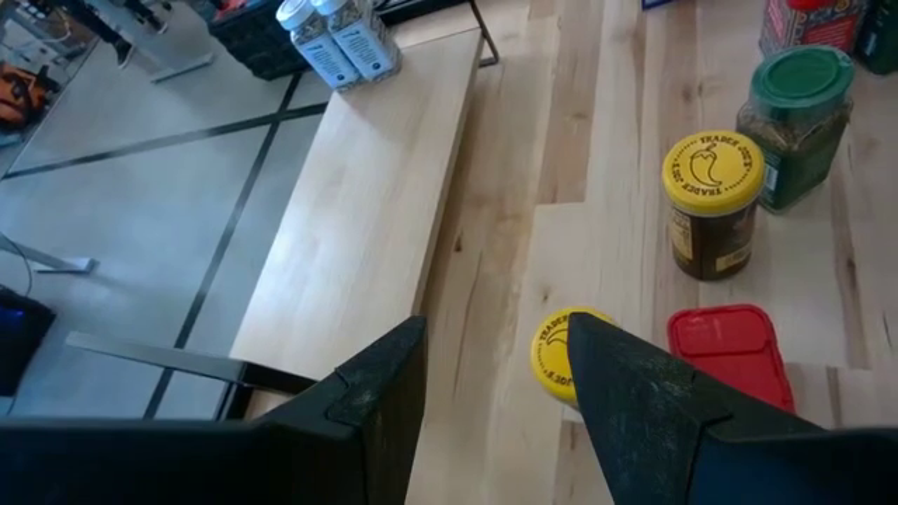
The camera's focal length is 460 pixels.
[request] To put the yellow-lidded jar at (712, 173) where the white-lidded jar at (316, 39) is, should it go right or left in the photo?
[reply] left
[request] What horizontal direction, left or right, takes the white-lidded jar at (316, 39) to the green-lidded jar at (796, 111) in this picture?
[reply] right
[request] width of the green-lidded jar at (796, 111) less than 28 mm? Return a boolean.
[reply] false
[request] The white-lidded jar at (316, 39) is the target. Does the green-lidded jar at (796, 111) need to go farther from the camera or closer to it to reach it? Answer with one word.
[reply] farther
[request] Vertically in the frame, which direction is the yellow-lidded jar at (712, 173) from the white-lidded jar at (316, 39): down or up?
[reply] down
